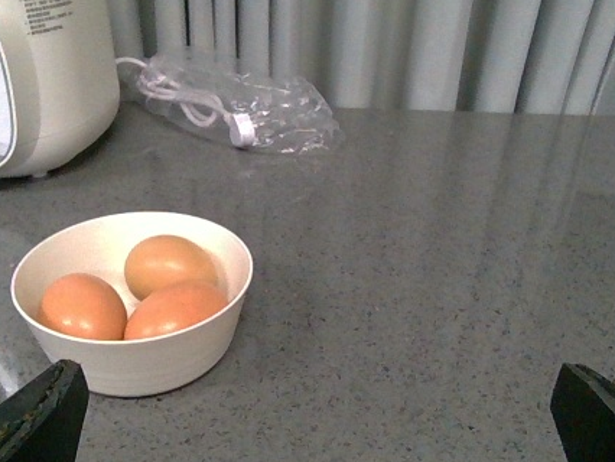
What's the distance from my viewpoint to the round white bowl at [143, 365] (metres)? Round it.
0.25 metres from the camera.
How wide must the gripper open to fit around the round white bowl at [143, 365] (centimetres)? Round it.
My estimate is 11 centimetres.
